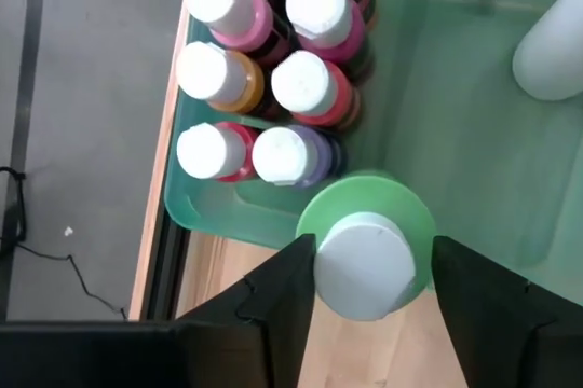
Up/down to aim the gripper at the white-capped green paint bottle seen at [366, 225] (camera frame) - up
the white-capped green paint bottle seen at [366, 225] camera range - 93 mm
